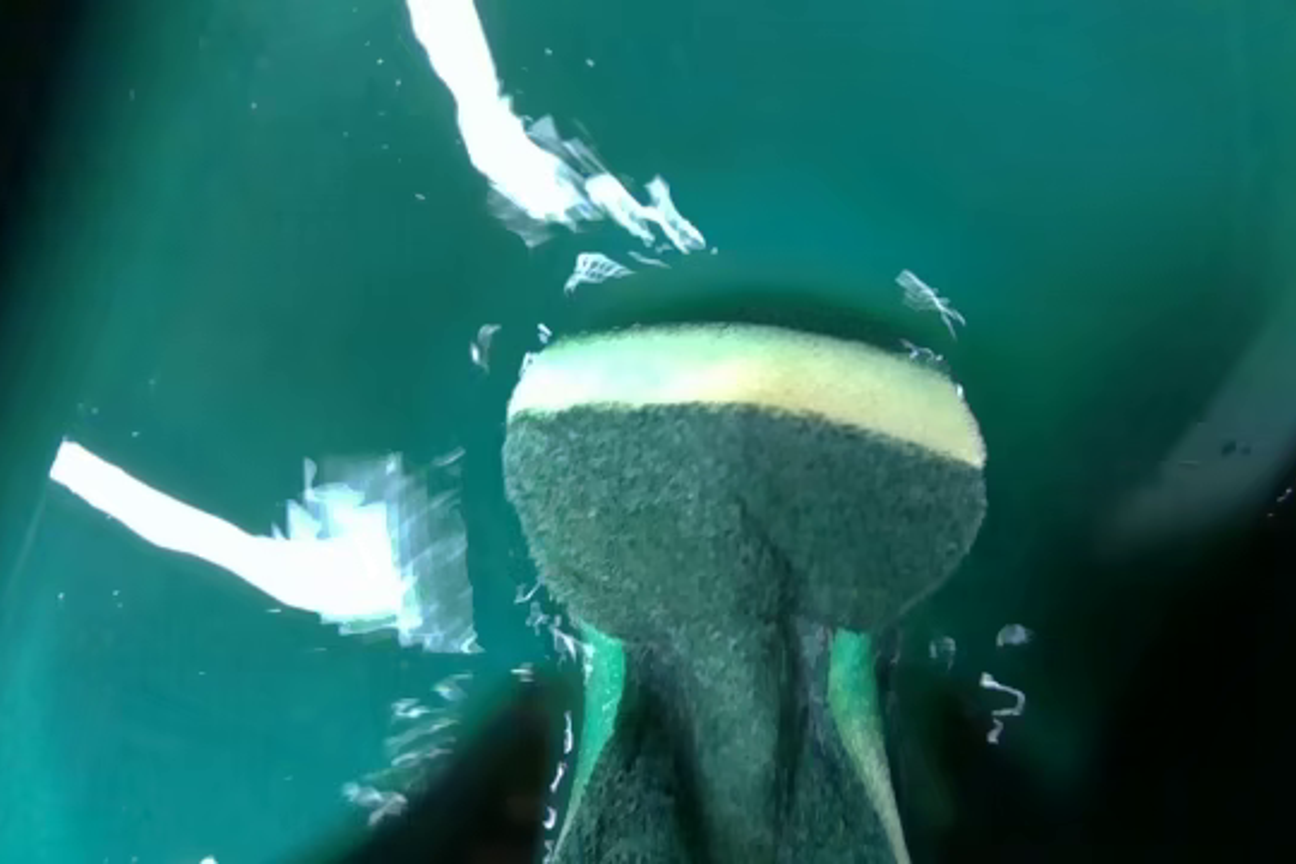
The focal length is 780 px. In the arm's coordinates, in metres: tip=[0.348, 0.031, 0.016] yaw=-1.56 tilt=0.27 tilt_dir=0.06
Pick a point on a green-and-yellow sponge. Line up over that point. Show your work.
Green-and-yellow sponge: at (738, 507)
Going straight down, the gripper lands at: (732, 709)
Error right in the image: about 0.001 m
Error up in the image: about 0.028 m
Image right, in the arm's axes = (cos(yaw), sin(yaw)) = (cos(-1.56), sin(-1.56)) = (0.011, -1.000)
Image up, in the arm's axes = (-sin(yaw), cos(yaw)) = (1.000, 0.011)
Move = error right * image right + error up * image up = 0.001 * (0.011, -1.000) + 0.028 * (1.000, 0.011) = (0.028, -0.001) m
Target = tip + move = (0.348, 0.031) + (0.028, -0.001) = (0.376, 0.030) m
Length of the move = sqrt(0.028^2 + (-0.001)^2) = 0.028 m
Lined up before moving (within 0.02 m)? 0.028 >= 0.02, so no
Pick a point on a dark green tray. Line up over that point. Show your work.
Dark green tray: at (212, 289)
Going straight down, the gripper lands at: (732, 709)
Error right in the image: about -0.073 m
Error up in the image: about 0.051 m
Image right, in the arm's axes = (cos(yaw), sin(yaw)) = (cos(-1.56), sin(-1.56)) = (0.011, -1.000)
Image up, in the arm's axes = (-sin(yaw), cos(yaw)) = (1.000, 0.011)
Move = error right * image right + error up * image up = -0.073 * (0.011, -1.000) + 0.051 * (1.000, 0.011) = (0.050, 0.074) m
Target = tip + move = (0.348, 0.031) + (0.050, 0.074) = (0.398, 0.105) m
Length of the move = sqrt(0.050^2 + 0.074^2) = 0.089 m
Lined up before moving (within 0.02 m)? 0.089 >= 0.02, so no
